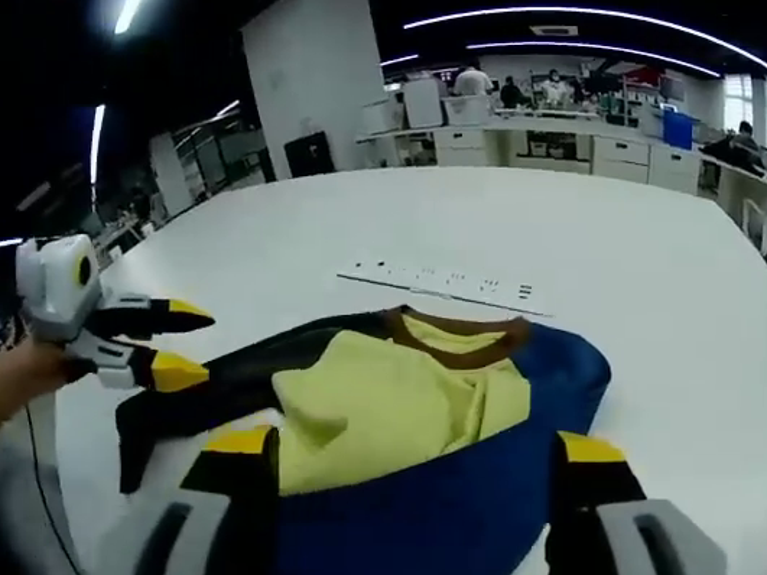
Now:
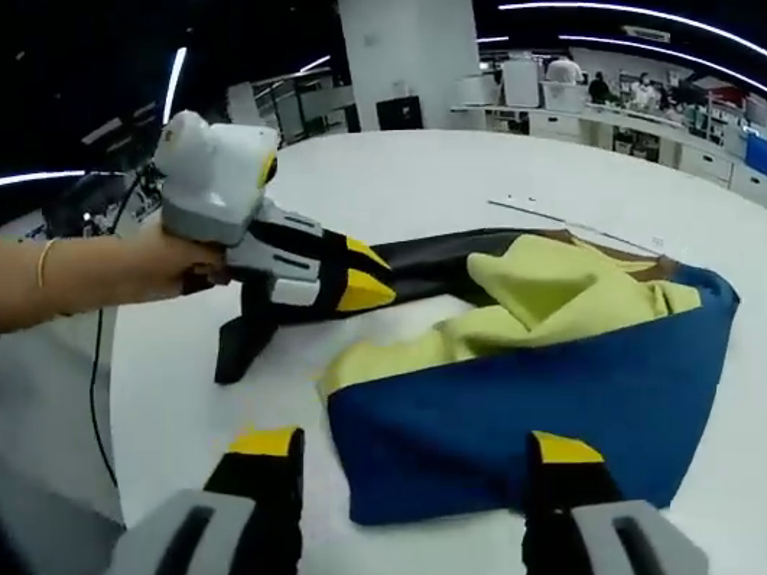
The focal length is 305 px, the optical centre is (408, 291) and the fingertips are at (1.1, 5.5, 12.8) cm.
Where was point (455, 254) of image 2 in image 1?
[268, 368]
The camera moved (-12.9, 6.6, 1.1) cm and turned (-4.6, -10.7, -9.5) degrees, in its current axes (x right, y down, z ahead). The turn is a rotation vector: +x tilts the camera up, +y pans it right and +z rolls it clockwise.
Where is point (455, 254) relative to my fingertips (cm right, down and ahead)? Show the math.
In image 1: (268, 368)
Lens distortion: too large to triangulate
Depth by eye ≈ 28.7 cm
Right of the camera = (x - centre x) * depth / focal length = (455 - 408) * 28.7 / 305 = 4.4 cm
Down from the camera = (y - centre y) * depth / focal length = (254 - 291) * 28.7 / 305 = -3.5 cm
From the fingertips = (right, down, depth) - fingertips = (4.4, -3.5, 28.7) - (1.1, 5.5, 12.8) = (3.3, -9.0, 15.9) cm
Between the fingers? no
